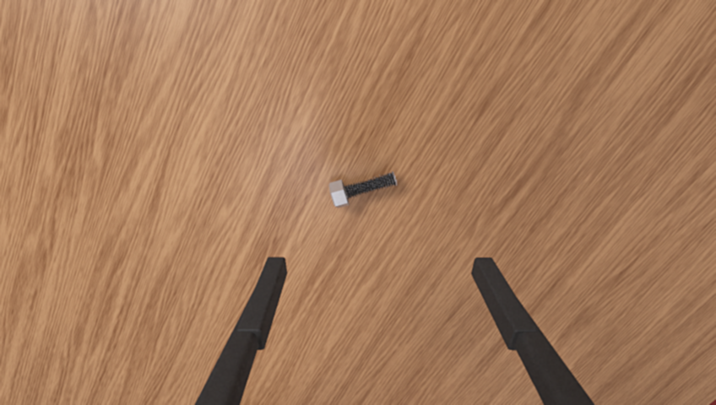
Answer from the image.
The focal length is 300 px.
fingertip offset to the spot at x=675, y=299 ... 12 inches to the right, then 5 inches down, then 4 inches forward
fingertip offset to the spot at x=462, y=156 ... 3 inches to the right, then 0 inches up, then 5 inches forward
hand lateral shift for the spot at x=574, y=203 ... 7 inches to the right
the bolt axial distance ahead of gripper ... 4 inches
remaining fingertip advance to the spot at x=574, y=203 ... 5 inches
